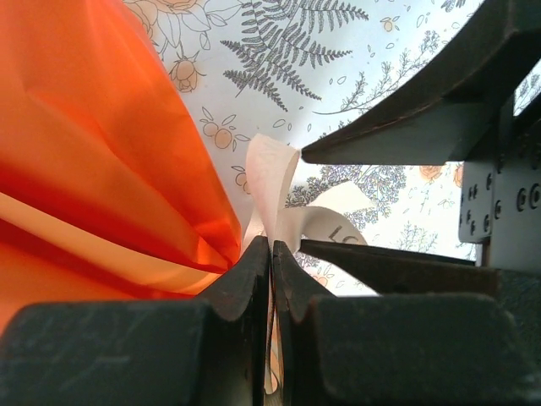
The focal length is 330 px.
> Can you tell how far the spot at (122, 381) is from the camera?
2.9 cm
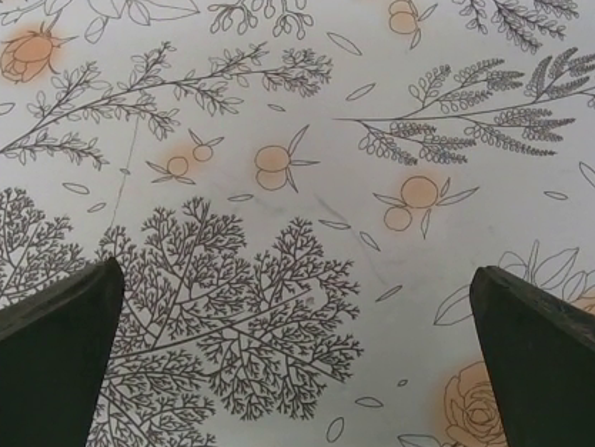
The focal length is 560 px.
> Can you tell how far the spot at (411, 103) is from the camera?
18.3 cm
